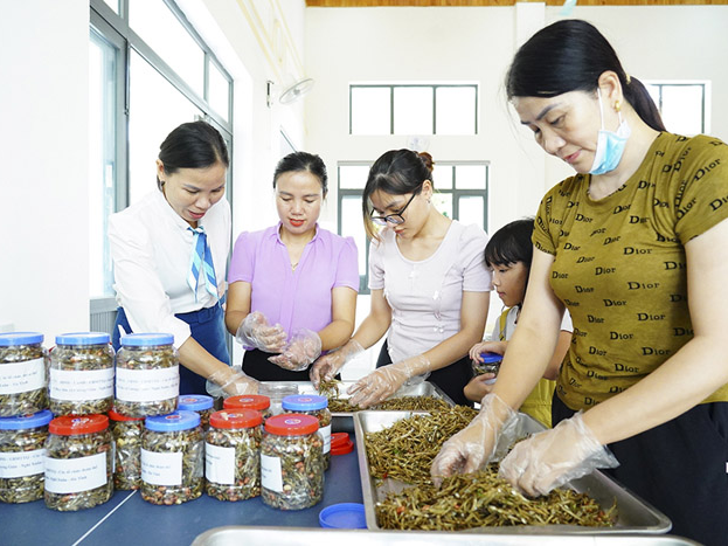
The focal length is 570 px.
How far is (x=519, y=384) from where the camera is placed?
1.30m

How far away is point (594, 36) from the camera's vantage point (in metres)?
1.04

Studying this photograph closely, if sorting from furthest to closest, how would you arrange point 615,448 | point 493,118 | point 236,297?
point 493,118
point 236,297
point 615,448

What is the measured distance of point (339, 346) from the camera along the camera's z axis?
204 cm

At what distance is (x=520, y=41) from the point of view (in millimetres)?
1159

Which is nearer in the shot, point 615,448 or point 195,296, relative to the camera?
point 615,448

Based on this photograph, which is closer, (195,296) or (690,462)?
(690,462)

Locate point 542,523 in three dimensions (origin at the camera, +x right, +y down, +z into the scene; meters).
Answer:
(0.25, 0.36, 0.81)

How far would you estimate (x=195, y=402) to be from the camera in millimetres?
1078

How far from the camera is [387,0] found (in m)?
7.98

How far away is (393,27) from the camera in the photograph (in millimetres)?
8025

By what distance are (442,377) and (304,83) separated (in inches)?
134

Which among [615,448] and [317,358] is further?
[317,358]

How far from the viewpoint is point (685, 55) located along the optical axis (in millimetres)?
7992

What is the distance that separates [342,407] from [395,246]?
0.72m

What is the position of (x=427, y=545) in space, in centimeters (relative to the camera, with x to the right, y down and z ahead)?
(8, 34, 72)

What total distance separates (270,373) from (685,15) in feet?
28.2

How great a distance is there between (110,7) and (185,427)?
234 cm

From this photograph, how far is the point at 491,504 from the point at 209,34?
3.69 meters

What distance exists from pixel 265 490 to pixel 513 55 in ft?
3.05

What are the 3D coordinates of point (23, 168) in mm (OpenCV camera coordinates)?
(-885, -271, 1503)

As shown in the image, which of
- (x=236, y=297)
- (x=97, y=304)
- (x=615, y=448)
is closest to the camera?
(x=615, y=448)

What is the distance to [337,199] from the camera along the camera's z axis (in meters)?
8.26
